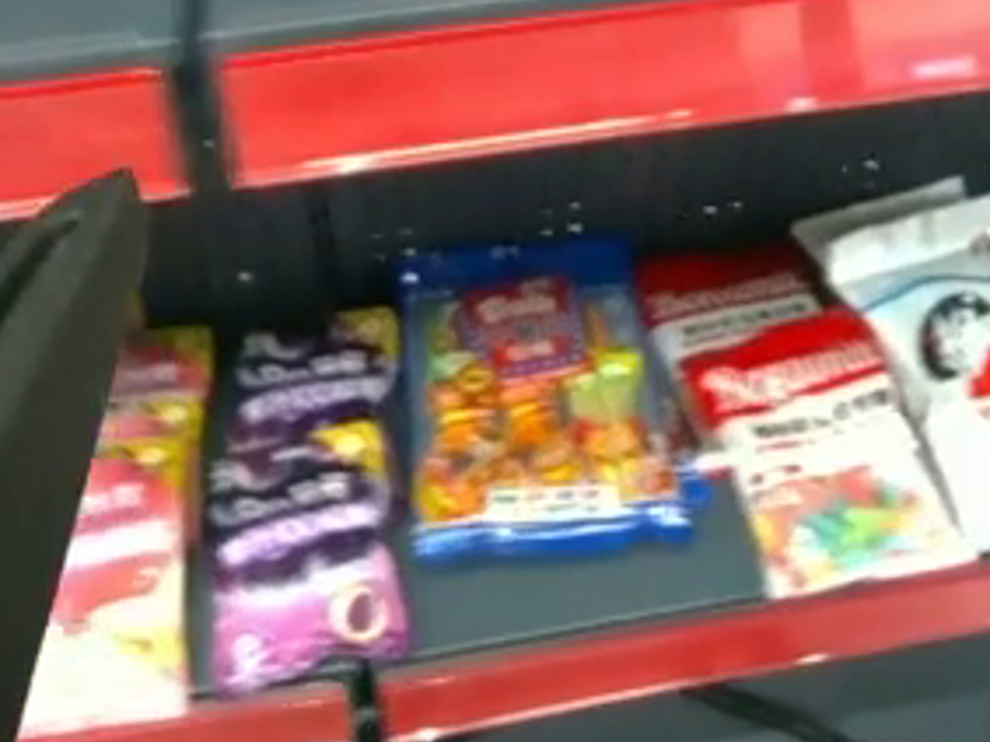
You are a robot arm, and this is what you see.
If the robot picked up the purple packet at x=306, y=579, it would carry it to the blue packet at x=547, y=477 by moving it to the right in the frame.
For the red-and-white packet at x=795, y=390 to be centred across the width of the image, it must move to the left.
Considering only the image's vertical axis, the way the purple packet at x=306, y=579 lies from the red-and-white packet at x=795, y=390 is down.
